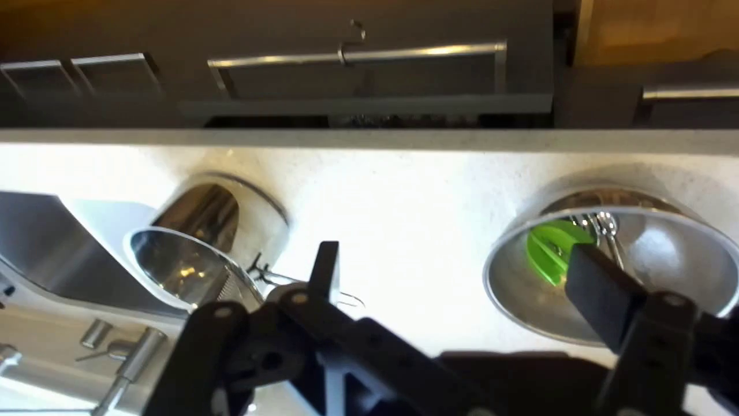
- Tell me the distance from the camera to point (624, 80). Reply in plain English.
- The camera is separated from point (624, 80) by 0.461 metres.
- What is the depth value of point (74, 253)? Reply in plain English.
- Relative to the camera, point (74, 253) sits at a depth of 1.061 metres.
- So how far away from us is point (697, 248) in this picture? Reply in plain English.
- The camera sees point (697, 248) at a depth of 0.358 metres.
- depth from camera for point (668, 349)
Reply in plain English.
- The distance between the camera and point (668, 349) comes out to 0.088 metres.
